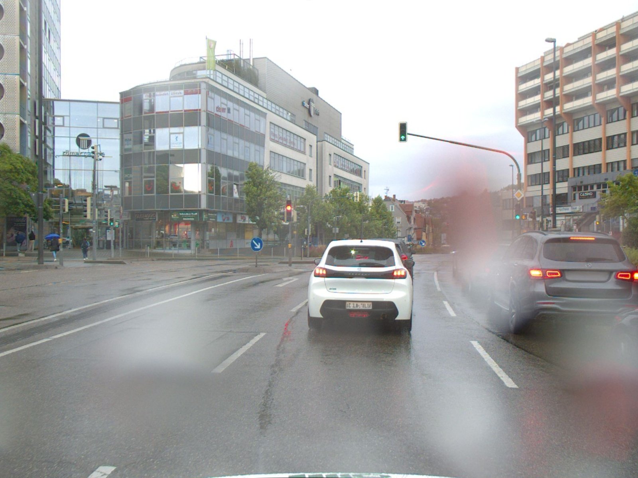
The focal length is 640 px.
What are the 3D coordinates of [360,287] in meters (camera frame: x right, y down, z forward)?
(0.64, 0.71, 9.92)

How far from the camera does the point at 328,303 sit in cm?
994

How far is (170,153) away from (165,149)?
3.37 feet

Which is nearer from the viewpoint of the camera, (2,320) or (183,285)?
(2,320)

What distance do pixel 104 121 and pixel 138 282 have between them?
58.6 m

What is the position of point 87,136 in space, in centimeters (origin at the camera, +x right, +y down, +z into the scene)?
(-2625, -1109, 7242)

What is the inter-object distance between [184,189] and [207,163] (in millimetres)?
3401

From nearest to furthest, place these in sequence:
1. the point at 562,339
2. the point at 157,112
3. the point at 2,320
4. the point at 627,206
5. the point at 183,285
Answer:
the point at 562,339 → the point at 2,320 → the point at 183,285 → the point at 627,206 → the point at 157,112

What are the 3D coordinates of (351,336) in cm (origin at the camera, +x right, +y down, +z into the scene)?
(50, 142, 986)

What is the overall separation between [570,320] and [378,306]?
9.80 ft

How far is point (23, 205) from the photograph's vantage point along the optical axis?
52.0 metres

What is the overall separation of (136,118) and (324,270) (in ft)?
198

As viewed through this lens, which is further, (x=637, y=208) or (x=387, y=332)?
(x=637, y=208)

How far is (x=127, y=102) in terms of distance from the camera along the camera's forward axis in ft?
220

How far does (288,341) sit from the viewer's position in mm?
9387

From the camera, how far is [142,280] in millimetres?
20321

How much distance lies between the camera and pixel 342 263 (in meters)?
10.0

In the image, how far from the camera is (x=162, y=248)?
6639 centimetres

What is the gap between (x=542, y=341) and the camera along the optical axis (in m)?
9.77

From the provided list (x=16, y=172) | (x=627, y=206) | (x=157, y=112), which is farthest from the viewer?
(x=157, y=112)

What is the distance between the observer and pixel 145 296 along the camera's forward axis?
1499 centimetres

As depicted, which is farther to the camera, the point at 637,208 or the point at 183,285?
the point at 637,208

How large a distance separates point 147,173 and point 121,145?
8.88 m
